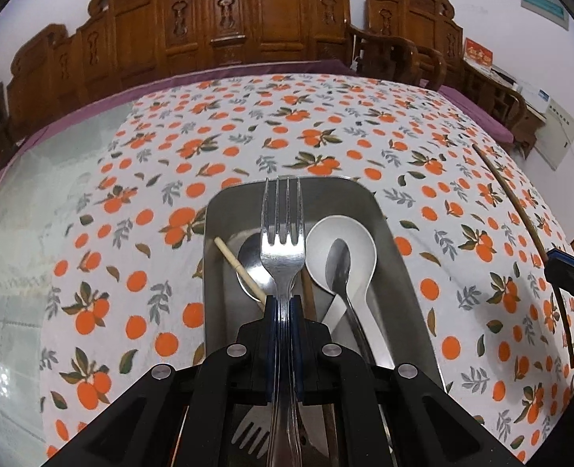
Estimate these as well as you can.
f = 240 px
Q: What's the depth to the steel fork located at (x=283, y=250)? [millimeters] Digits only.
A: 142
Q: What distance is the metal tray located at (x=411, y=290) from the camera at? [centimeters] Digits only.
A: 13.2
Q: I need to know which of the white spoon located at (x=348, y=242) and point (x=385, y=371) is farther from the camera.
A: white spoon located at (x=348, y=242)
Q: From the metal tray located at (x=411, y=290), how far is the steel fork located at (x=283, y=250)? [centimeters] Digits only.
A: 8.2
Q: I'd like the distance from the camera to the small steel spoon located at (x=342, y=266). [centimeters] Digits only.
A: 17.8
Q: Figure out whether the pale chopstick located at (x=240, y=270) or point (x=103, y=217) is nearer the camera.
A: pale chopstick located at (x=240, y=270)
